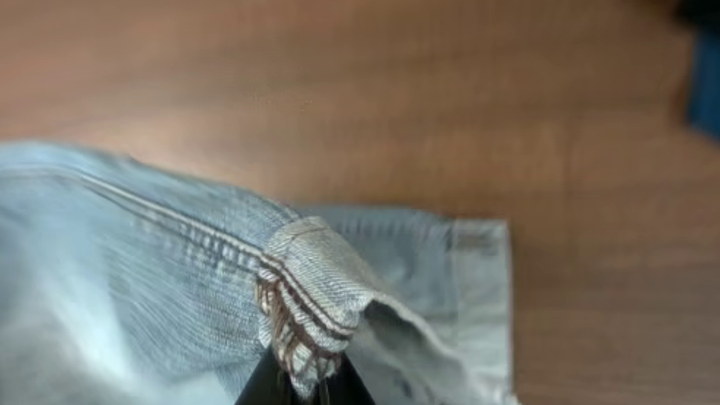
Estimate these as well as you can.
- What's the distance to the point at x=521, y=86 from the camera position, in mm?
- about 339 mm
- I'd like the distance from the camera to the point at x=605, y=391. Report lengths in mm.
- about 309 mm
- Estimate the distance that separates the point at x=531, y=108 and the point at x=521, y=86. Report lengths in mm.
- about 17 mm
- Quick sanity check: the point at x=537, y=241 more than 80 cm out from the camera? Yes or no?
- no
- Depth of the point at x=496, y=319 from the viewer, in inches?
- about 12.8 in
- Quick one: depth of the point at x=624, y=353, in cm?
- about 30.9 cm
